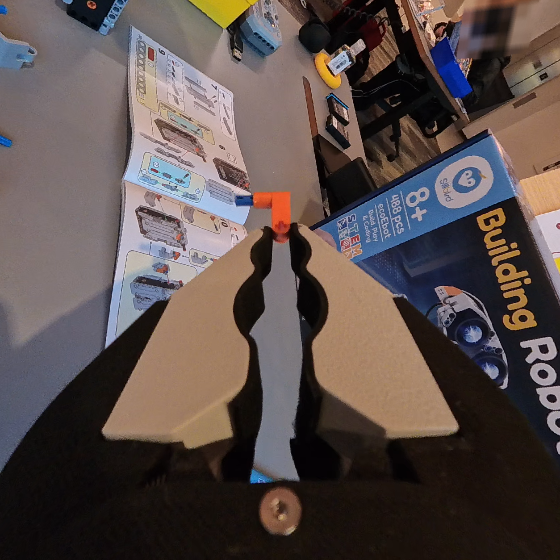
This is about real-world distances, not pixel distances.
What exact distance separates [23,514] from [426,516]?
0.192ft

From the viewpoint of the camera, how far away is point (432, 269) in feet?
0.947

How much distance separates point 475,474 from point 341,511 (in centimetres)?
2.4

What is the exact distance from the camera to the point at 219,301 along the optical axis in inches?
3.77

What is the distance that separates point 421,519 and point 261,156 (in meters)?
0.426

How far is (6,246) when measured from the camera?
213mm

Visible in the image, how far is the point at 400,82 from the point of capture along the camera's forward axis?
98.85 inches

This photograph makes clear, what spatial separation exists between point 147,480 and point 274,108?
0.512m

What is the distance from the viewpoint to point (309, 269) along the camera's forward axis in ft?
0.352

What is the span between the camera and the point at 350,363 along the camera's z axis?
7.8 centimetres

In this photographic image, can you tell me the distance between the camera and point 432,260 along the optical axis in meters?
0.290

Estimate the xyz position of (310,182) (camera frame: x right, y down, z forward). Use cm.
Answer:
(4.5, -13.9, 49.8)

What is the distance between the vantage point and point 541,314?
0.756 ft

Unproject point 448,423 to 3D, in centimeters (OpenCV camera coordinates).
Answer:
(3.1, 2.6, 6.6)

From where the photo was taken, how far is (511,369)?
0.237 metres

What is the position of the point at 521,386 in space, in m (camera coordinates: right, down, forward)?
(0.155, 0.067, 0.231)
